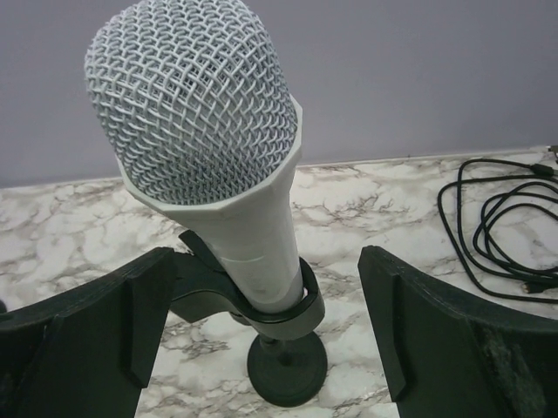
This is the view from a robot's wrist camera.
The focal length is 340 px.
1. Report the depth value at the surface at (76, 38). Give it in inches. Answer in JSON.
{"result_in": 18.1}
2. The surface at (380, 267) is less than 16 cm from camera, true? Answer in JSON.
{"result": true}
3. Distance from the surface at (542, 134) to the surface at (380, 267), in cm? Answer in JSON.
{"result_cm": 65.1}
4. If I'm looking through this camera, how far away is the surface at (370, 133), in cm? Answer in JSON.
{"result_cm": 59.9}
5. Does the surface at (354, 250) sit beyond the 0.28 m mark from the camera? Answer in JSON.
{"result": true}
